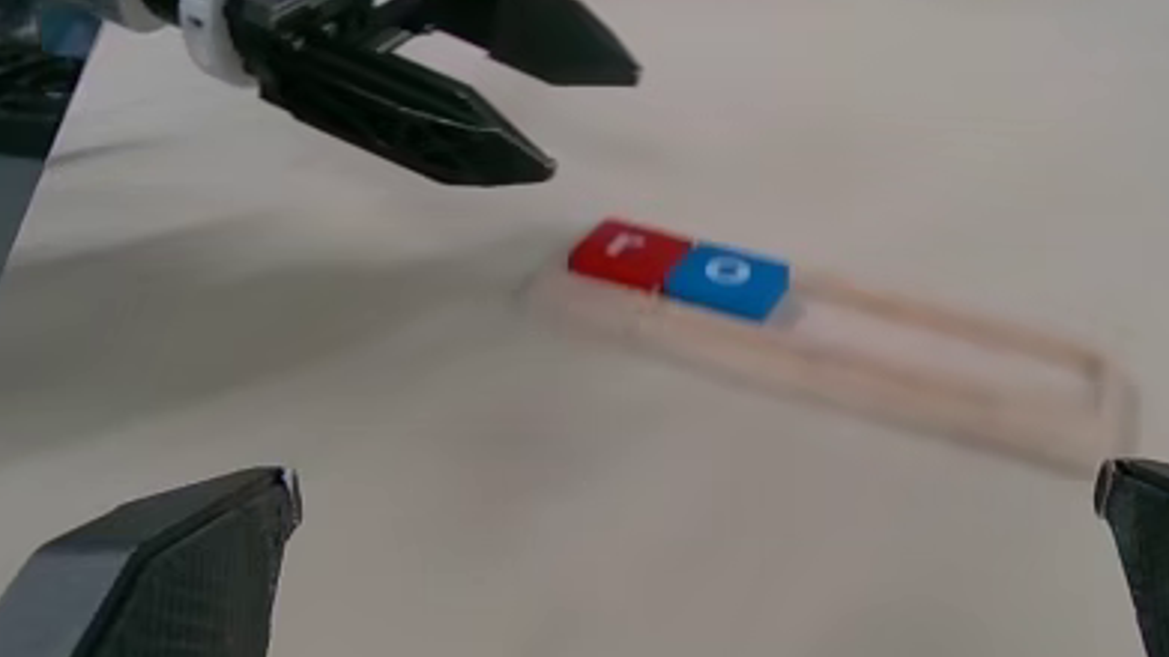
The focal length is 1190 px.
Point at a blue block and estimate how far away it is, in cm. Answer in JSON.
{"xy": [733, 282], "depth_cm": 37.0}
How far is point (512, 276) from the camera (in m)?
0.377
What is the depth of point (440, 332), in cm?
34.8
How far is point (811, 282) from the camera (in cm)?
38.2
